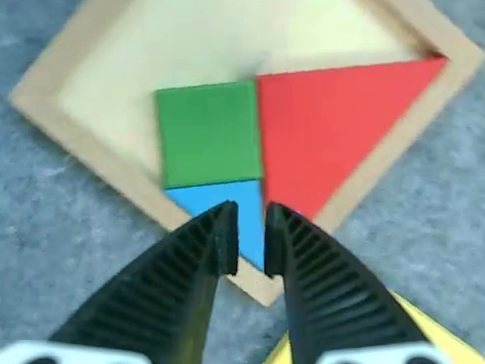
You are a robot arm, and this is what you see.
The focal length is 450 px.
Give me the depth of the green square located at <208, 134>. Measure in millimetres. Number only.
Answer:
158
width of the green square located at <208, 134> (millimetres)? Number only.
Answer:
34
